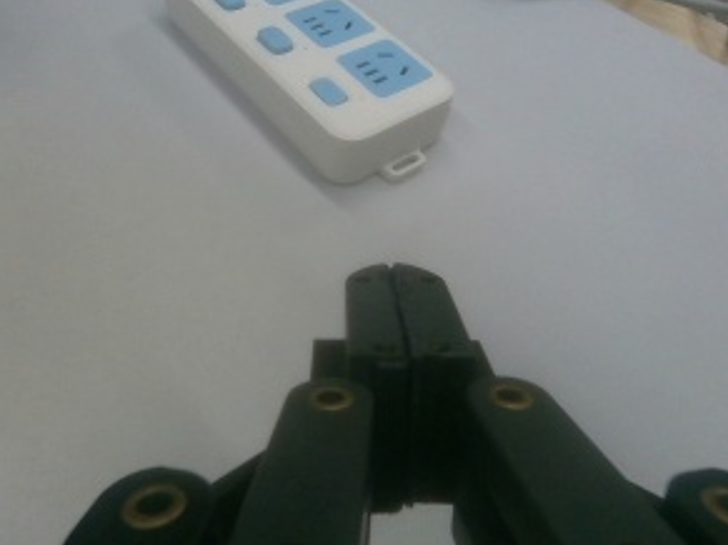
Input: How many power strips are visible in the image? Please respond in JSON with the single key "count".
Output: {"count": 1}
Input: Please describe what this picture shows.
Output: A black robotic gripper with its jaws closed is positioned over a pale surface, facing a white object with light blue panels and buttons.
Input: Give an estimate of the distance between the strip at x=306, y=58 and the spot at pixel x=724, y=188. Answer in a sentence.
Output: The distance of the strip at x=306, y=58 from the spot at pixel x=724, y=188 is about 8.6 inches.
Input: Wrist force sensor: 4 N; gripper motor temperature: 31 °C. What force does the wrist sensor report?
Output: The reading is 4 N.
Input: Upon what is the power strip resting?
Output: The power strip is resting on a light grey surface.
